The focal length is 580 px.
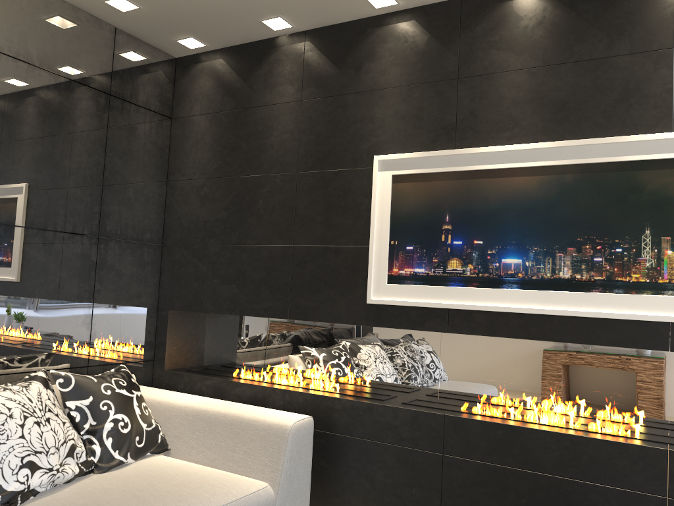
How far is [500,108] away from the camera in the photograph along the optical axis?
9.48 ft

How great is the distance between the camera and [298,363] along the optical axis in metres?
3.57

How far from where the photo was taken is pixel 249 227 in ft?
11.8

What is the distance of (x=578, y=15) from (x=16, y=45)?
9.33ft

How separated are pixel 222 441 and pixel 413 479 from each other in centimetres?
100

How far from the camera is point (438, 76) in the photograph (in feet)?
10.1

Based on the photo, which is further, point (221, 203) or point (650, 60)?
point (221, 203)

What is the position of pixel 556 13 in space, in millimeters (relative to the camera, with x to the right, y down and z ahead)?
(1051, -1145, 2794)

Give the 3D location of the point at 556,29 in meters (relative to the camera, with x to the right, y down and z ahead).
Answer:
(1.05, -1.06, 2.79)

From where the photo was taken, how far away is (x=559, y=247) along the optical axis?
106 inches

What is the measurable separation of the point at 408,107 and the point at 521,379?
5.16 ft

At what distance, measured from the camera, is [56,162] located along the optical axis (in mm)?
3284

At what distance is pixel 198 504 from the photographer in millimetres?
2411

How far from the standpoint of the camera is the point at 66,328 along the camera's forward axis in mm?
3350

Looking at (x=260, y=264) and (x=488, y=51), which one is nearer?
(x=488, y=51)

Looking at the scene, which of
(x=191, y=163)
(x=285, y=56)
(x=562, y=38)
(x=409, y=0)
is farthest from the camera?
(x=191, y=163)

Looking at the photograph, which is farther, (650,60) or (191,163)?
(191,163)

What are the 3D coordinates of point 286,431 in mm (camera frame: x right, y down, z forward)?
(-248, 881, 2876)

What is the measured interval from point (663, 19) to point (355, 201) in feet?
5.48

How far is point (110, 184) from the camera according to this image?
3.60 m

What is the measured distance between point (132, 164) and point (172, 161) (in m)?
0.32

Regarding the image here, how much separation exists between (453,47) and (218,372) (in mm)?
2478

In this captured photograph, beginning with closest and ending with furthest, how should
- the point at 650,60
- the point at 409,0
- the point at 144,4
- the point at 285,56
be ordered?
the point at 650,60 < the point at 409,0 < the point at 144,4 < the point at 285,56
